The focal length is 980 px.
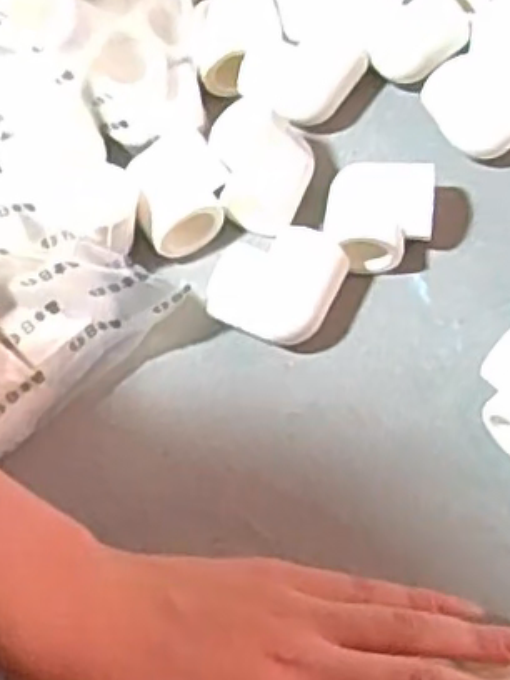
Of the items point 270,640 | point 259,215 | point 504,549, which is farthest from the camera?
point 259,215

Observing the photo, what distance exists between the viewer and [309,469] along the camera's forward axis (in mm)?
425

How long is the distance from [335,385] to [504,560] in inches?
4.00

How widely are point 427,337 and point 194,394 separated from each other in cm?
10.8

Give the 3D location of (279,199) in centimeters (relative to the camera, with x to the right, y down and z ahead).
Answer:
(1.2, -6.8, 46.7)

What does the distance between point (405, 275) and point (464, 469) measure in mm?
96

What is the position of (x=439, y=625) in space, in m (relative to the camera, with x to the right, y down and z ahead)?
(0.064, 0.098, 0.343)

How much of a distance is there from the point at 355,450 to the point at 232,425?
0.181ft

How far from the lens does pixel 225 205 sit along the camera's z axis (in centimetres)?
46.9

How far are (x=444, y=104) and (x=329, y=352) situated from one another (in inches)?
5.59

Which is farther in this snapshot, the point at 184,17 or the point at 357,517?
the point at 184,17

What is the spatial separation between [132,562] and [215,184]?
0.19 metres

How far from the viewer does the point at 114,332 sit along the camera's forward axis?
43.1cm

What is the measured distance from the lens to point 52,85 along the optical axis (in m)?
0.46

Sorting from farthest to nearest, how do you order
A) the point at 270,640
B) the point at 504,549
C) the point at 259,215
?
1. the point at 259,215
2. the point at 504,549
3. the point at 270,640

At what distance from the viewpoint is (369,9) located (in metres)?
0.49

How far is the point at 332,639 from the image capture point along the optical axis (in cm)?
33.5

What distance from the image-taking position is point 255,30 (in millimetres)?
498

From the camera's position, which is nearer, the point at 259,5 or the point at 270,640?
the point at 270,640

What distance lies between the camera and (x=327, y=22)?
19.48 inches

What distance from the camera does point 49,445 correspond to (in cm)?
43.4

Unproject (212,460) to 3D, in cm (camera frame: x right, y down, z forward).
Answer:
(-1.8, 5.1, 43.1)
